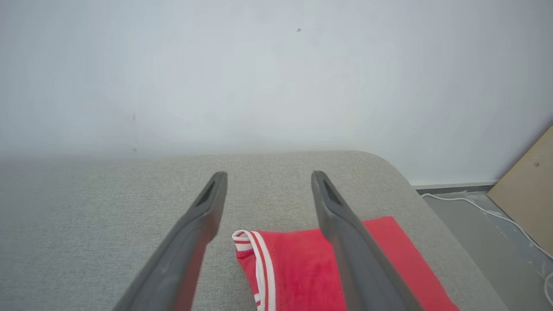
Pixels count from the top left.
**Tell me the distance from the viewpoint to the folded garment near [298, 268]. Tell me briefly.**
Somewhere near 20.6 cm.

**I need to know: is the spot at pixel [459, 49] nearer the camera than the floor near [475, 241] is?**
yep

**Check whether the distance from the camera to the spot at pixel [103, 75] is below 20 cm.**
nope

**Compute the depth of the spot at pixel [98, 122] in camera coordinates. Tell me briefly.**
49.2 cm or so.

